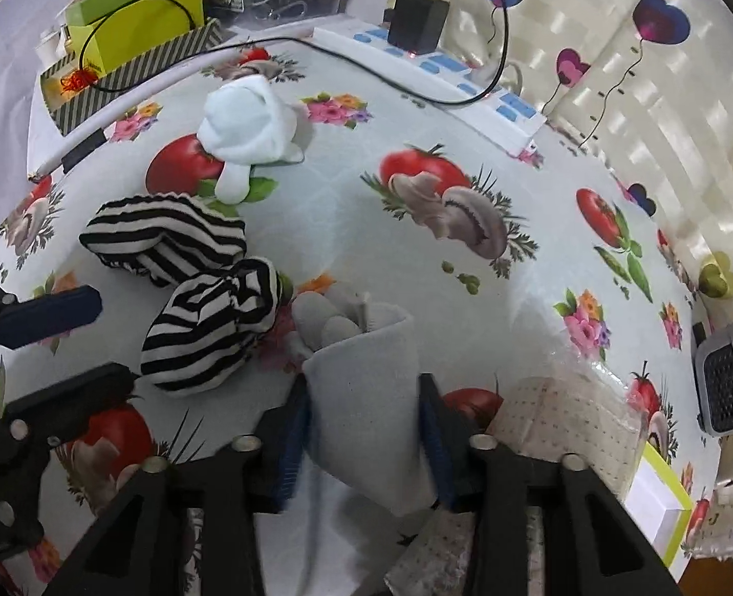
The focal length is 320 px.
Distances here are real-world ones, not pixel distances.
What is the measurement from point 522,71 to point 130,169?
1.324 feet

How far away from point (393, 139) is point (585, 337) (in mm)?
194

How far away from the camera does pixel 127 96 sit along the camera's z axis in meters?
0.203

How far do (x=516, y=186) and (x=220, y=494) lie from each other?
25.6cm

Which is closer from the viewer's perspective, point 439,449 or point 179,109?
point 439,449

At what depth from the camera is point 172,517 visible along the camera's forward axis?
5.1 cm

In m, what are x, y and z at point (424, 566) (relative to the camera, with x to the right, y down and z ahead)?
(0.022, 0.098, 0.082)

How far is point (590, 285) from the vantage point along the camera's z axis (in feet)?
0.632

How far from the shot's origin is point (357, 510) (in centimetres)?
11.7

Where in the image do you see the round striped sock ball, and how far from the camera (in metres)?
(214, 329), 0.105 metres

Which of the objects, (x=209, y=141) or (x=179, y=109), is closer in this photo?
(x=209, y=141)

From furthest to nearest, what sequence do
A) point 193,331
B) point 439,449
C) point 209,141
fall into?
point 209,141 → point 193,331 → point 439,449

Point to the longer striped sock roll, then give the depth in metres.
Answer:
(163, 237), 0.120 metres

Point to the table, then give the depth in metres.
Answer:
(342, 206), 0.176 metres

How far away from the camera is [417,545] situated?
9.5 centimetres

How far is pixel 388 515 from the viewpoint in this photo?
0.388 feet

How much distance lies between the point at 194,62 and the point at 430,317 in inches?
14.00

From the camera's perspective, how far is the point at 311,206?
173 millimetres

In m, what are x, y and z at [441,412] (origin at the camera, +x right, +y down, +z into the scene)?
(0.024, 0.036, 0.093)

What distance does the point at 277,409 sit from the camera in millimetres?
93
